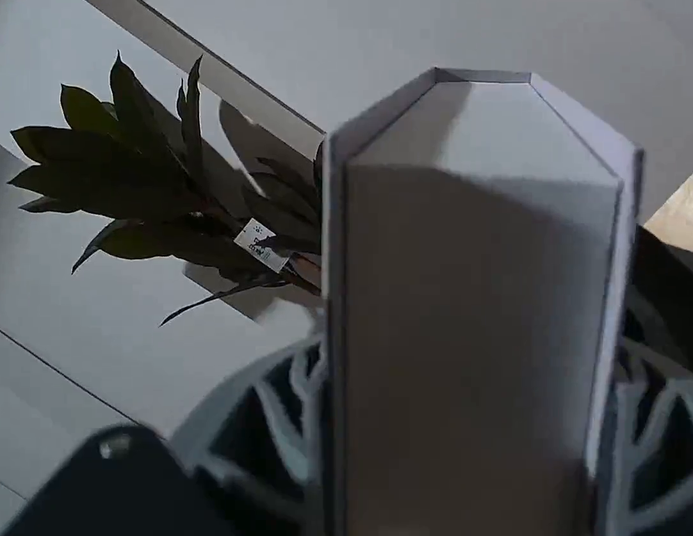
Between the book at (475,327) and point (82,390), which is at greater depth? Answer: point (82,390)
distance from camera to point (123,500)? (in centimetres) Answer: approx. 7.8 centimetres
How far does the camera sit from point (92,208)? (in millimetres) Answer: approx. 1355 millimetres
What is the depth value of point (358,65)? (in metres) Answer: approx. 1.595 metres
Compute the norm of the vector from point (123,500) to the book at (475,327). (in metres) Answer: approx. 0.049 metres
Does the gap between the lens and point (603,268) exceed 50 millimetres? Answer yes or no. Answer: yes
